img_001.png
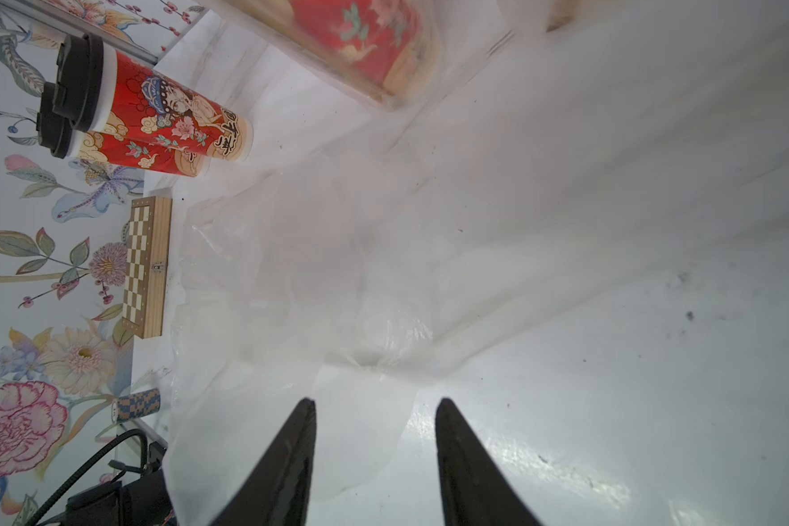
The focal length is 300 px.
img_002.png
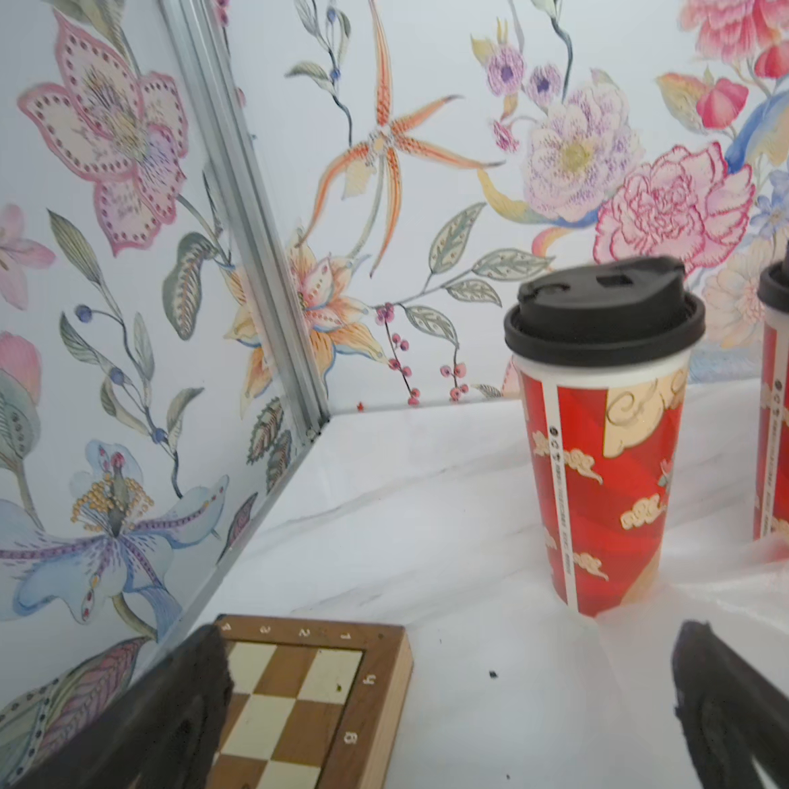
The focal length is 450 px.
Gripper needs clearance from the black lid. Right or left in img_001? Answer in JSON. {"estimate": "right"}
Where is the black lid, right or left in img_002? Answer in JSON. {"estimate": "right"}
